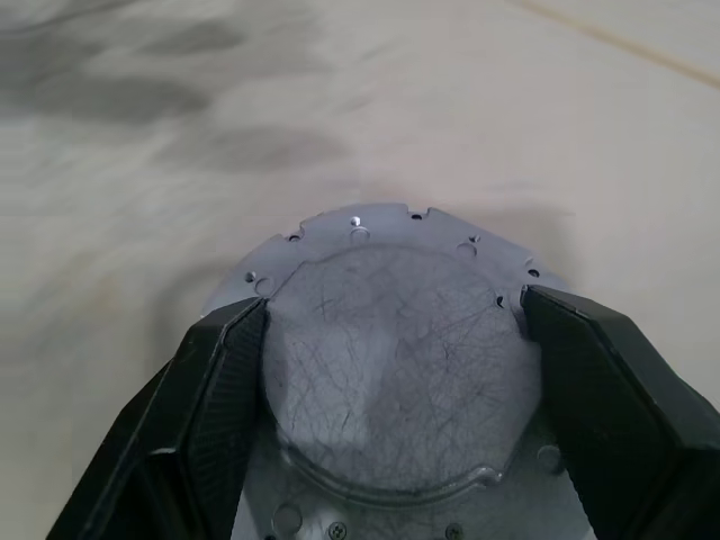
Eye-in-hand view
what depth is the lid at pixel x=394, y=372 at
8.9 centimeters.

What's the depth to pixel x=152, y=343?
13.8 centimeters.

what is distance of pixel x=381, y=318 to the camera
9.6 centimeters.

How far is pixel x=612, y=379 from where the picture was taken?
6.6 centimeters.

